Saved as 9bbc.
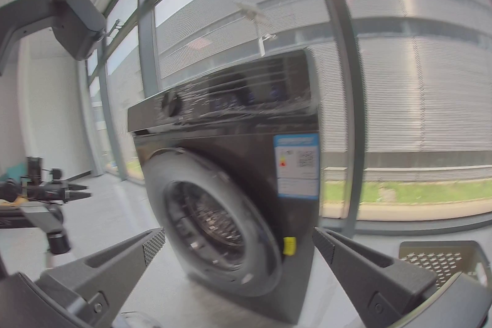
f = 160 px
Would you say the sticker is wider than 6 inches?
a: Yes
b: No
b
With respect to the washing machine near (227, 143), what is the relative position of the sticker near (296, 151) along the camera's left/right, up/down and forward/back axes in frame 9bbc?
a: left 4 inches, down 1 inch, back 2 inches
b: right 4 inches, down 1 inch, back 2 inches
b
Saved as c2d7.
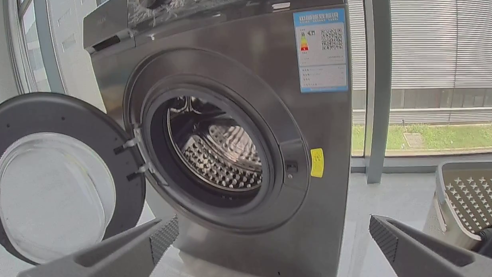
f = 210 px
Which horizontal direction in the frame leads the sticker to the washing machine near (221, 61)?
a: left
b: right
a
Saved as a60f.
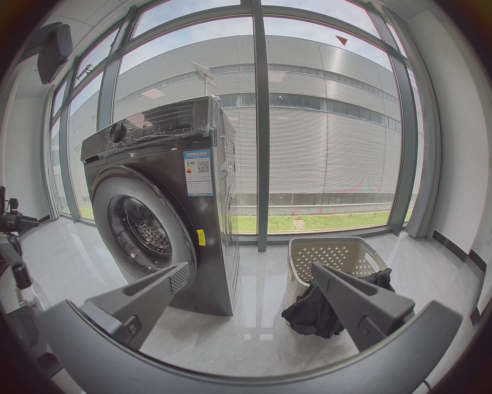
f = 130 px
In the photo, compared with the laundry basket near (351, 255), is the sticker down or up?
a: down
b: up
b
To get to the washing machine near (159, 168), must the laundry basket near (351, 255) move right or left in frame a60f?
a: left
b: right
a
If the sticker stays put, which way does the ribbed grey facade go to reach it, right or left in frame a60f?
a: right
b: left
b
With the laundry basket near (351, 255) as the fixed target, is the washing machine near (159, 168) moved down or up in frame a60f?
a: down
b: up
a
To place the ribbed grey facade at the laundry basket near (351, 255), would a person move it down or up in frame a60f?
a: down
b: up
a
